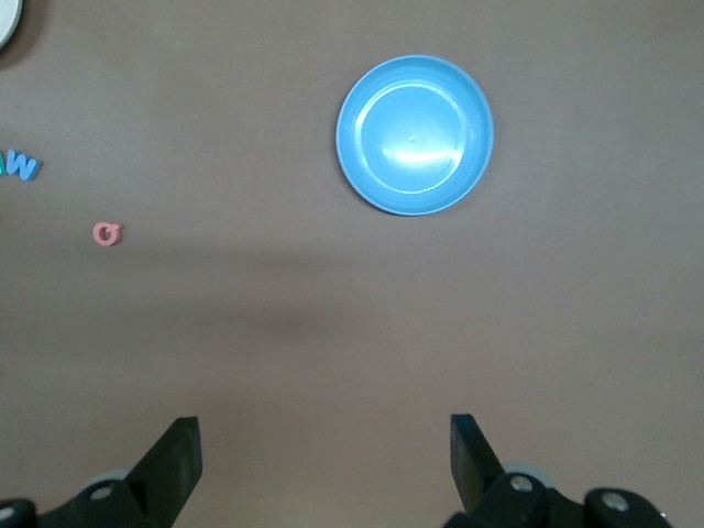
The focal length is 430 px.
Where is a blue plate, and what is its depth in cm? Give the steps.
Pixel: (414, 136)
Edges: (358, 191), (471, 78)
Apparent span = √((471 − 358)² + (191 − 78)²) = 160 px
Real span ≈ 19.9 cm
Depth = focal length × real span ÷ apparent span = 430 × 19.9 ÷ 160 = 53.5 cm
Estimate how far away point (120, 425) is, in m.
0.629
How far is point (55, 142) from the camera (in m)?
0.569
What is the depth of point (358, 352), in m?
0.602
